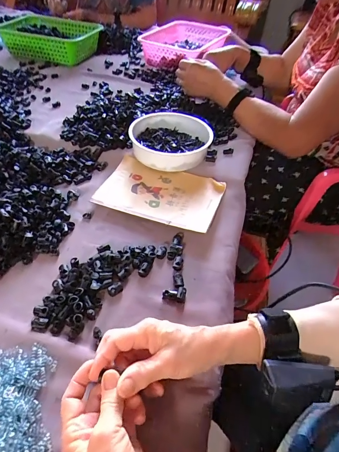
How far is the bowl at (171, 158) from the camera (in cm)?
60.5
